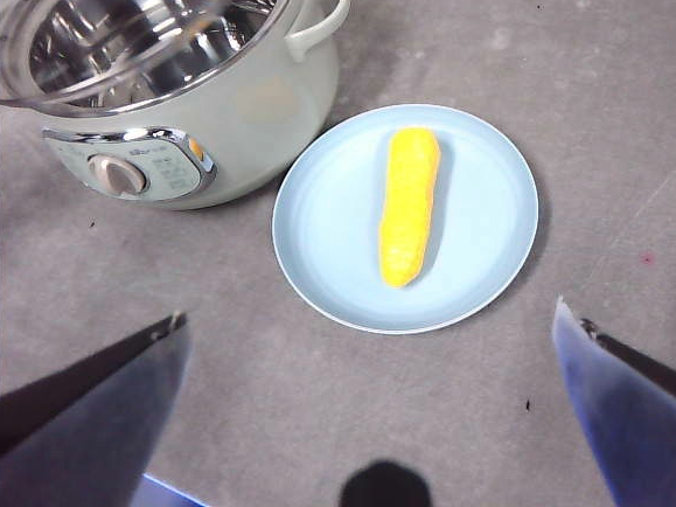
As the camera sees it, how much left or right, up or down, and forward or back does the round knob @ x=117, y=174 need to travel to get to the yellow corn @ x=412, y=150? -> Right 20.8 centimetres, then up 2.1 centimetres, then forward 2.6 centimetres.
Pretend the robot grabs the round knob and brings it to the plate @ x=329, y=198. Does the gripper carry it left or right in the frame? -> Right.
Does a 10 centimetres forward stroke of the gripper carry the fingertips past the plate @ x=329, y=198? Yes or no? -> No.
